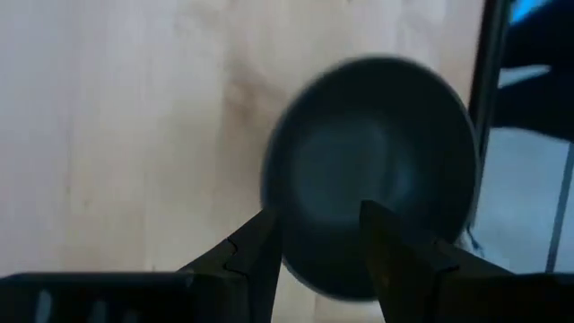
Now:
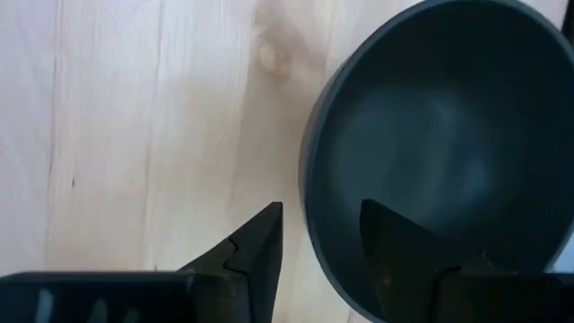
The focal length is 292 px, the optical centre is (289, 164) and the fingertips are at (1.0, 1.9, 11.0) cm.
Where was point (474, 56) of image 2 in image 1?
[396, 96]
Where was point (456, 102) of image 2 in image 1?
[385, 129]
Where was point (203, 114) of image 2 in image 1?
[187, 139]
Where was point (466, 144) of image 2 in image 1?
[396, 156]
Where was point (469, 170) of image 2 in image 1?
[399, 176]
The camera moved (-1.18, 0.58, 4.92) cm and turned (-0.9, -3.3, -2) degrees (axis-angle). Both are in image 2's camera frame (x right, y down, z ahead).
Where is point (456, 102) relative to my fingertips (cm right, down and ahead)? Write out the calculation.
Match in image 1: (385, 129)
Lens distortion: small
Corrected for the turn = (385, 129) rotated by (0.9, 3.3, 2) degrees = (406, 127)
Shift in x = 406 - 456 = -50 px
Pixels from centre = 406 - 289 = 117 px
Depth = (focal length * move right - pixels from centre * move ahead) / shift = (292 * (-1.18) - 117 * 4.92) / (-50) = (-344.56 - 575.64) / (-50) = -920.2 / (-50) = 18.4 cm
Right of the camera = (x - centre x) * depth / focal length = (456 - 289) * 18.4 / 292 = 10.5 cm
Down from the camera = (y - centre y) * depth / focal length = (102 - 164) * 18.4 / 292 = -3.9 cm
Offset = (right, down, depth) - fingertips = (10.5, -3.9, 18.4) - (1.0, 1.9, 11.0) = (9.5, -5.8, 7.4) cm
Would the fingertips close on that exact spot? no
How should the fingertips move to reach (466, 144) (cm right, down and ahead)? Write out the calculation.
Match in image 1: (396, 156)
Lens distortion: small
Corrected for the turn = (396, 156) rotated by (0.9, 3.3, 2) degrees = (416, 155)
Shift in x = 416 - 466 = -50 px
Pixels from centre = 416 - 289 = 127 px
Depth = (focal length * move right - pixels from centre * move ahead) / shift = (292 * (-1.18) - 127 * 4.92) / (-50) = (-344.56 - 624.84) / (-50) = -969.4 / (-50) = 19.4 cm
Right of the camera: about 11.9 cm
Down from the camera: about -1.4 cm
Offset = (right, down, depth) - fingertips = (11.9, -1.4, 19.4) - (1.0, 1.9, 11.0) = (10.9, -3.3, 8.4) cm
Would the fingertips close on that exact spot? no
